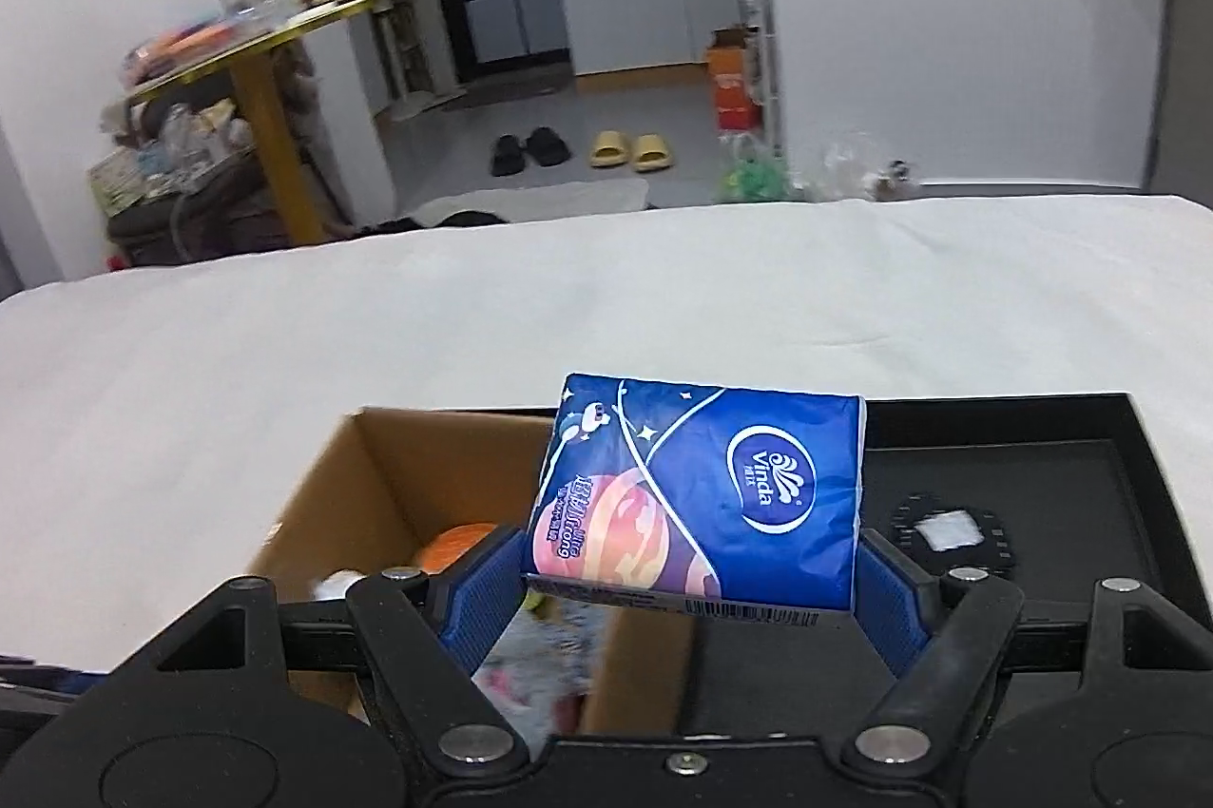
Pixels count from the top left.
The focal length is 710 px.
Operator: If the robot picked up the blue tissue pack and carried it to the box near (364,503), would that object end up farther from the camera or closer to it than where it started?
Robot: Farther
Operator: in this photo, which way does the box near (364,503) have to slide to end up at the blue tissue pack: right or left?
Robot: Right
